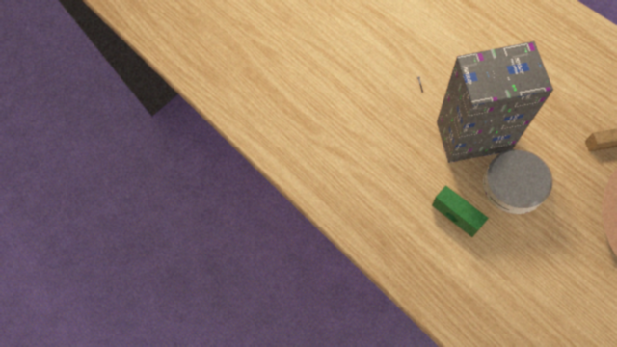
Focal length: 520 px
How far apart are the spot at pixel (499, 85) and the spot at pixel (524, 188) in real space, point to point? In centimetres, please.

17

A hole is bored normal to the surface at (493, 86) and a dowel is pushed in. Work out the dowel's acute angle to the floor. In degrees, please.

90

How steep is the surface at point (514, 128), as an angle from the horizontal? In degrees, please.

90

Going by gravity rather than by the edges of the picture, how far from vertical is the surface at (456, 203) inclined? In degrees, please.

90

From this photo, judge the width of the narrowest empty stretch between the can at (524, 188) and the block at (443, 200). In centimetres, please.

3

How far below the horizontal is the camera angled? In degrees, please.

69

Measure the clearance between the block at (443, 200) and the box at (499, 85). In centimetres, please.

5

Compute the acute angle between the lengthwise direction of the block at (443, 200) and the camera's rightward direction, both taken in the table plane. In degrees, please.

43

